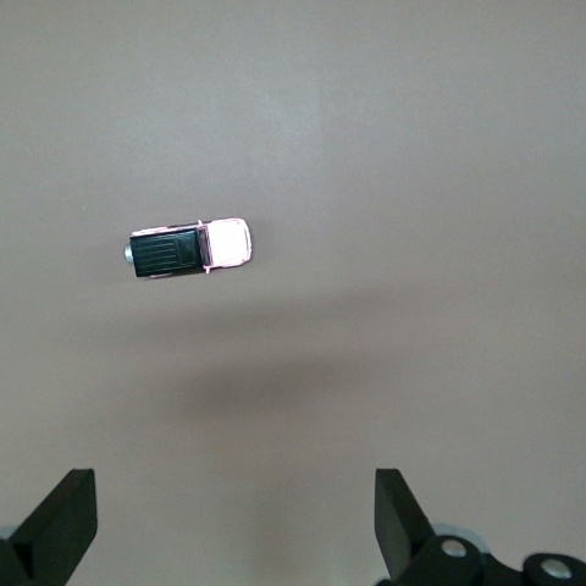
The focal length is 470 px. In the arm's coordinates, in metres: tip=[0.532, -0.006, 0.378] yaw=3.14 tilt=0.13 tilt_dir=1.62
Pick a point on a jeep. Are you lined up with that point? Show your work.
Jeep: at (191, 249)
Where the gripper would land: (255, 278)
Offset right in the picture ≈ -0.066 m
Offset up in the picture ≈ 0.039 m
Picture right, in the arm's axes = (cos(yaw), sin(yaw)) = (cos(3.14), sin(3.14)) = (-1.000, 0.002)
Picture up, in the arm's axes = (-sin(yaw), cos(yaw)) = (-0.002, -1.000)
Move = offset right × picture right + offset up × picture up = -0.066 × (-1.000, 0.002) + 0.039 × (-0.002, -1.000) = (0.066, -0.039) m
Goal = tip + move = (0.532, -0.006) + (0.066, -0.039) = (0.598, -0.045) m
Length of the move = √(0.066² + (-0.039)²) = 0.077 m
Lined up (within 0.02 m)? 0.077 ≥ 0.02, so no
